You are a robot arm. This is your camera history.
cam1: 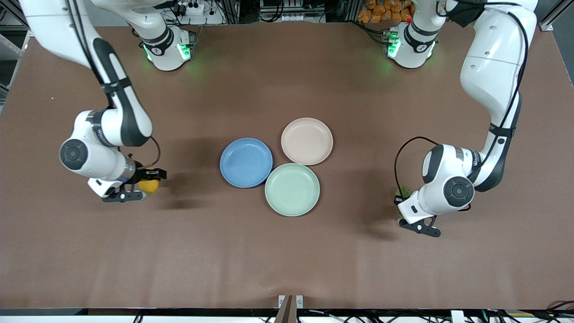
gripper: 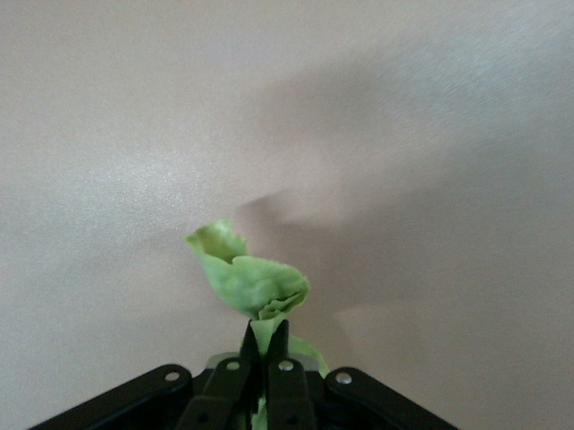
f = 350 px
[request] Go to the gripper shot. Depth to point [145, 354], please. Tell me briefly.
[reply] 19.6 cm.
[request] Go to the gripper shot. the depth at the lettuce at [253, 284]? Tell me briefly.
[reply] About 13.6 cm.
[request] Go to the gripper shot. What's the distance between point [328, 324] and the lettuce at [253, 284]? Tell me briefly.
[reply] Best guess: 7.4 cm.
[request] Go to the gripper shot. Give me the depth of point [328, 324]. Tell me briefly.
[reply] Estimated at 19.2 cm.
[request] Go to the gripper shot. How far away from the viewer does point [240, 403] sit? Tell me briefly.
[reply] Point [240, 403] sits about 10.3 cm away.
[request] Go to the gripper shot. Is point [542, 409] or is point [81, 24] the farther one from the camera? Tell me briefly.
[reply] Point [542, 409] is more distant.
